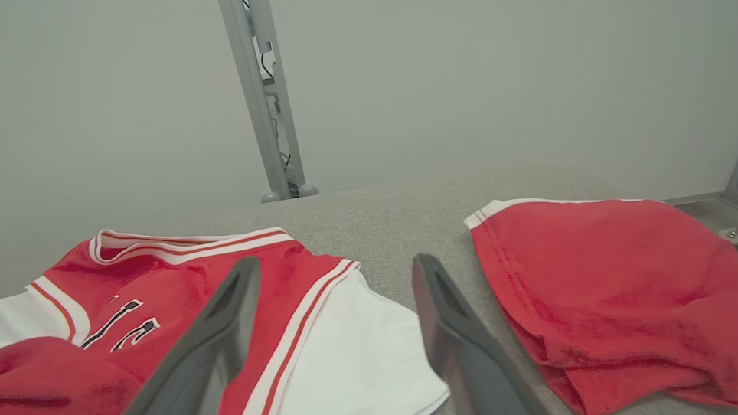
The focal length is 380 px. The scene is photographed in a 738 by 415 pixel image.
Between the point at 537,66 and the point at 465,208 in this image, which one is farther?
the point at 537,66

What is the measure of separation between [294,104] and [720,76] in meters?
0.801

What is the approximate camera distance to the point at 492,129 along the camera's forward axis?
29.48 inches

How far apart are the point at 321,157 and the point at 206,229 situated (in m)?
0.366

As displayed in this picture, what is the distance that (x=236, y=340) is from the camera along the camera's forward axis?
0.258ft

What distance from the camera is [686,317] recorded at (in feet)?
0.668

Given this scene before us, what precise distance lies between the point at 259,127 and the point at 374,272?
0.474 meters

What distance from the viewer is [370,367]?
0.710ft

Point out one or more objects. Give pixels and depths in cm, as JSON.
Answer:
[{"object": "pale grey wall", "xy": [33, 43], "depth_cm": 54.4}, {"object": "metal post", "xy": [255, 82], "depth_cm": 64.1}]

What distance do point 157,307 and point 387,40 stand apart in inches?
22.05

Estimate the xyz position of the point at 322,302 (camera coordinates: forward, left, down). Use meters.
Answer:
(0.255, 0.032, 0.065)

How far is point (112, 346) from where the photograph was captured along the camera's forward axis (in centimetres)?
20.0

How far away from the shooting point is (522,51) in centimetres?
68.7

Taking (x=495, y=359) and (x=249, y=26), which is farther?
(x=249, y=26)

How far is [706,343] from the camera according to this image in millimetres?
194

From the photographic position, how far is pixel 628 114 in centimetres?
78.0

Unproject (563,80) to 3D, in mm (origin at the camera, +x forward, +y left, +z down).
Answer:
(726, -346, -226)

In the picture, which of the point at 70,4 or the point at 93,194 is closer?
the point at 70,4
